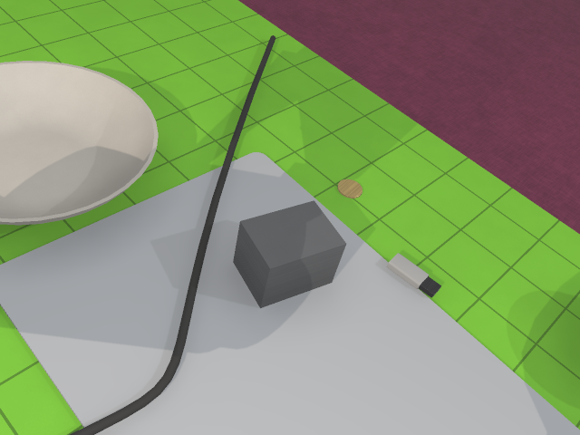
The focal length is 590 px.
how far away is the spot at pixel (149, 111) from the camera in this shot
Options: 47 cm | 68 cm | 23 cm | 33 cm
47 cm
depth from camera for the coin at (350, 188)
Options: 50 cm | 87 cm
50 cm
depth of the plug at (413, 275)
Options: 90 cm | 184 cm | 377 cm | 44 cm
44 cm
The spot at pixel (23, 123) or the spot at pixel (198, 267): which one is nearer the camera?
Options: the spot at pixel (23, 123) | the spot at pixel (198, 267)
the spot at pixel (198, 267)
Where along the depth axis is the block at (287, 253), counting from the camera?
Options: 15 cm | 24 cm | 60 cm | 38 cm
38 cm
I want to know how far the spot at pixel (429, 163) is from the camera.
Options: 26 cm | 55 cm
55 cm
Need the closer of the spot at pixel (82, 197) and the spot at pixel (438, 98) to the camera.
Options: the spot at pixel (438, 98) | the spot at pixel (82, 197)
the spot at pixel (82, 197)
